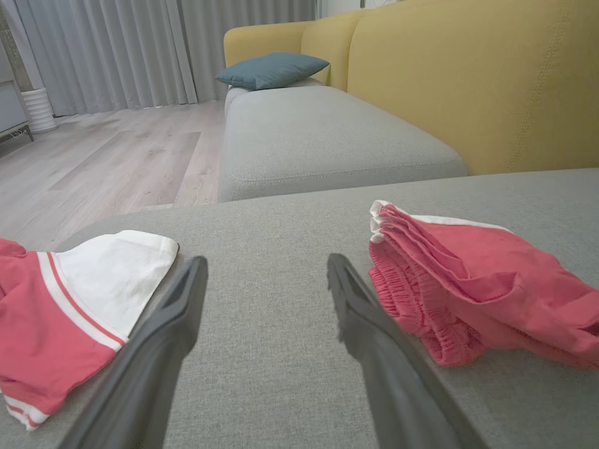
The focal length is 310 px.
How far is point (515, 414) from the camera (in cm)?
19.0
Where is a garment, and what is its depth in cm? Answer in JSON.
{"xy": [478, 292], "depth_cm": 17.0}
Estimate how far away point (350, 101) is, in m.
1.113
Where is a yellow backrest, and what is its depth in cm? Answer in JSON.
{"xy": [525, 78], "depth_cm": 55.4}
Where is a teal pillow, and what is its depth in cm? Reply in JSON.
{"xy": [272, 70], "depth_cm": 159.3}
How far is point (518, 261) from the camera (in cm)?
21.0
